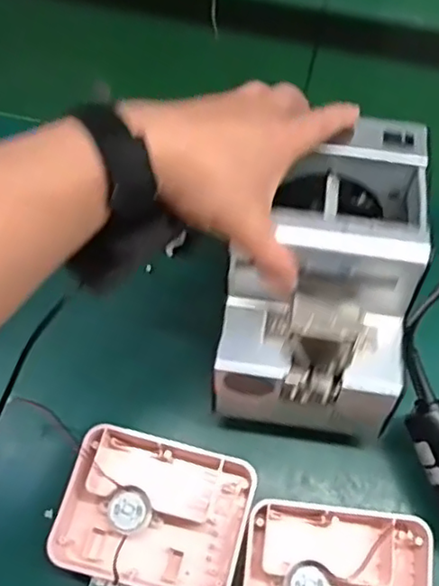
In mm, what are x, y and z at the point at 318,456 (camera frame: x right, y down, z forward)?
(82, 134, 500)

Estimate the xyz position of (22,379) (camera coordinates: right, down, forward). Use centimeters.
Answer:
(-14.9, 6.6, 47.6)

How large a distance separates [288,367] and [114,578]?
184 millimetres

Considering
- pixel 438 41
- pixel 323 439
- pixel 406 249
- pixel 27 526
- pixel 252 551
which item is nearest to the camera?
pixel 406 249

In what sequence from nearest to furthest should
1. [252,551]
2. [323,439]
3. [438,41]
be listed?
[252,551] < [323,439] < [438,41]

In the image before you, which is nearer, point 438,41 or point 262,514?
point 262,514

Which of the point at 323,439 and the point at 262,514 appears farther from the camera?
the point at 323,439

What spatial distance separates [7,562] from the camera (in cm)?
45.5

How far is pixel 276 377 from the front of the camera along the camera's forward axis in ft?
1.304

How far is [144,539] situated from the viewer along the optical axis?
44.7cm

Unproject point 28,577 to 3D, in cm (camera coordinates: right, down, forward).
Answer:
(-14.0, 20.8, 45.1)

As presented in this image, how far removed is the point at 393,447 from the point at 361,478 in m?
0.050

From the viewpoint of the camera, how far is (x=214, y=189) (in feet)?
1.098

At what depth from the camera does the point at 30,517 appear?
0.472 m

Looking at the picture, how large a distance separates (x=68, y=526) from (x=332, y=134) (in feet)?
1.089

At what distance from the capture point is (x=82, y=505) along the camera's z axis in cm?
45.9

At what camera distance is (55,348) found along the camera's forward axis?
0.488 m

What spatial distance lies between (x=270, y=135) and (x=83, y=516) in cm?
30.4

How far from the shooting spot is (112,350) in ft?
1.686

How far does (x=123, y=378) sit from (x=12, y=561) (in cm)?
15.9

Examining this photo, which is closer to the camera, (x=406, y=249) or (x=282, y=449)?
(x=406, y=249)

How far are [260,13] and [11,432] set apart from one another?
506 mm

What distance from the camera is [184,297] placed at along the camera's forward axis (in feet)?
1.765
